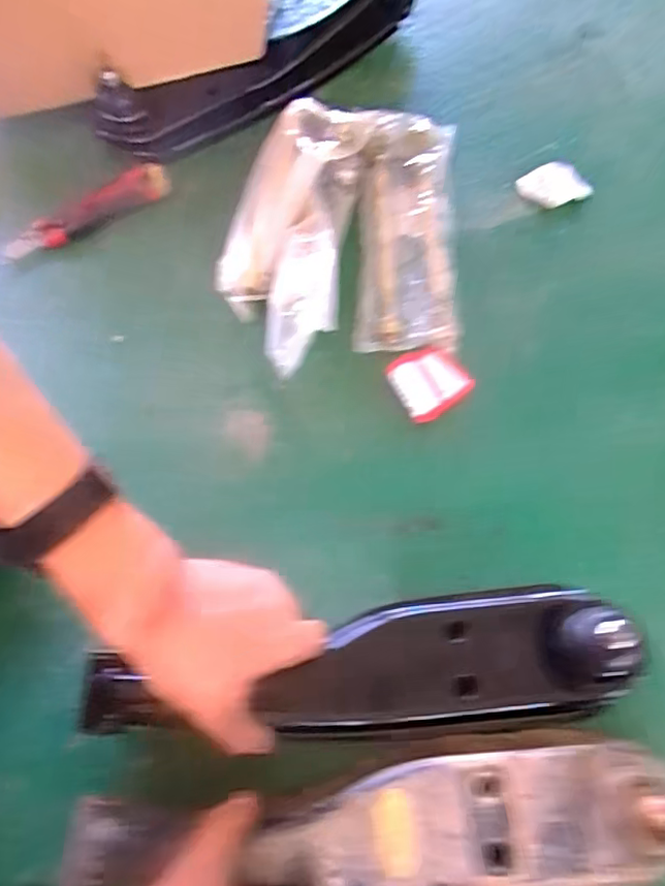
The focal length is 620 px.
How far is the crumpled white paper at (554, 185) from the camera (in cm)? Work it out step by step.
Opposite edges: (518, 195), (582, 176)
Physical span ≈ 6.4 cm
Span in the image = √((582 - 518)² + (195 - 176)²) = 67 px
Depth = focal length · physical span / span in the image = 620 · 6.4 / 67 = 59.2 cm
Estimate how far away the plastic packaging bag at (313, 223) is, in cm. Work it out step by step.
Opposite edges: (295, 99), (295, 372)
Physical span ≈ 24.5 cm
Span in the image = 372 - 99 = 273 px
Depth = focal length · physical span / span in the image = 620 · 24.5 / 273 = 55.6 cm
